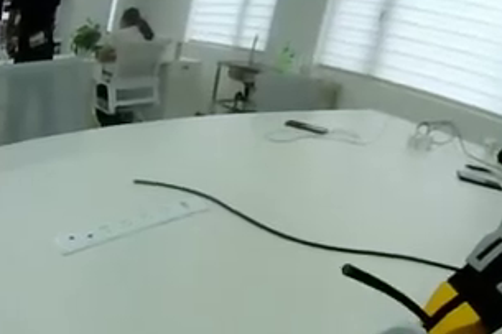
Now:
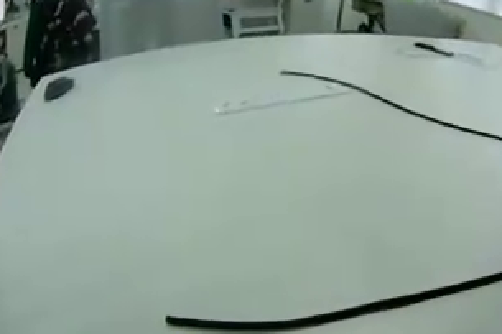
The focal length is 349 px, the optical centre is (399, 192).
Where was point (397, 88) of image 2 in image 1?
[261, 192]
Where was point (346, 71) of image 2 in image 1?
[207, 172]
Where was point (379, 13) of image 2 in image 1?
[255, 81]
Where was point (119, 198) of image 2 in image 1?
out of view
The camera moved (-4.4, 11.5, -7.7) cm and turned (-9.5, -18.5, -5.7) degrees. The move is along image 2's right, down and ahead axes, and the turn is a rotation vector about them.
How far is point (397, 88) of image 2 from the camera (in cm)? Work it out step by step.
Same point in image 1: (261, 192)
Lens distortion: too large to triangulate
Estimated depth: about 81.4 cm
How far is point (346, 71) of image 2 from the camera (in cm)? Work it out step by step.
Same point in image 1: (207, 172)
Lens distortion: too large to triangulate
Estimated depth: about 85.6 cm
